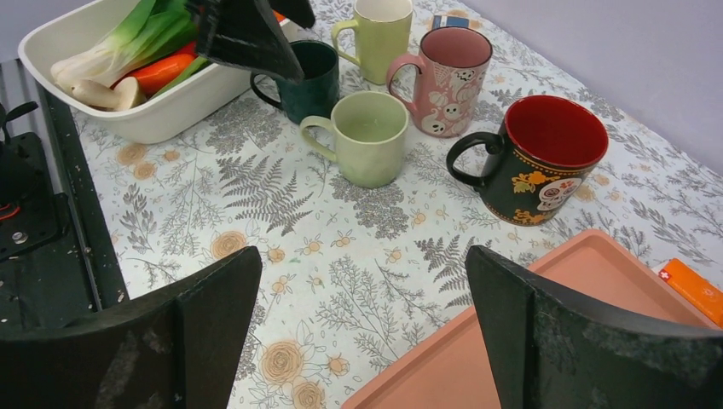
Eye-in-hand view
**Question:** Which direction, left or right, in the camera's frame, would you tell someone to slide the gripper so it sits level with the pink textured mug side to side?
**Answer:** right

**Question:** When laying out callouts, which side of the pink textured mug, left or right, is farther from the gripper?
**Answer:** right

